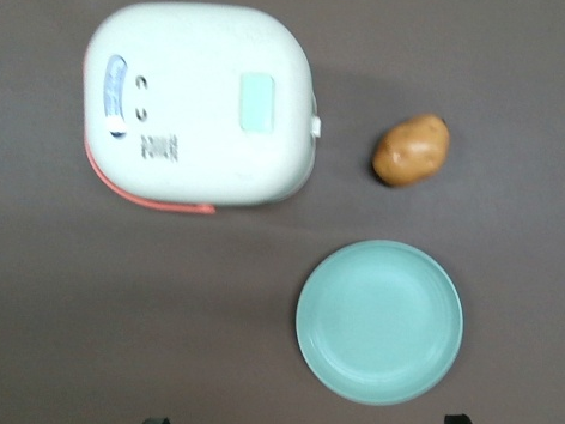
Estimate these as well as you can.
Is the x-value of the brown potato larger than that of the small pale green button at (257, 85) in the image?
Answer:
yes
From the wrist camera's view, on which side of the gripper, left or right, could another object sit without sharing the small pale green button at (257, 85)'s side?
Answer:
right
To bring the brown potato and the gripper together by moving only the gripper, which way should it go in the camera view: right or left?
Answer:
right
